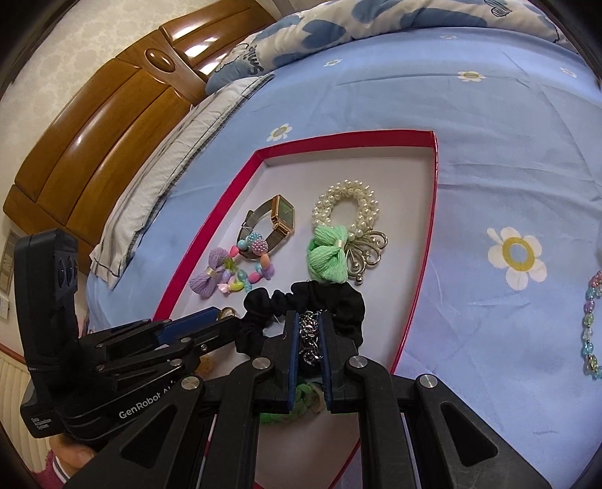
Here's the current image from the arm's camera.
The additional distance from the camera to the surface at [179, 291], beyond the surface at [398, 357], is 12cm.
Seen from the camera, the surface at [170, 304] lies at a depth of 20cm.
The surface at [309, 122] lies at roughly 29cm from the camera.
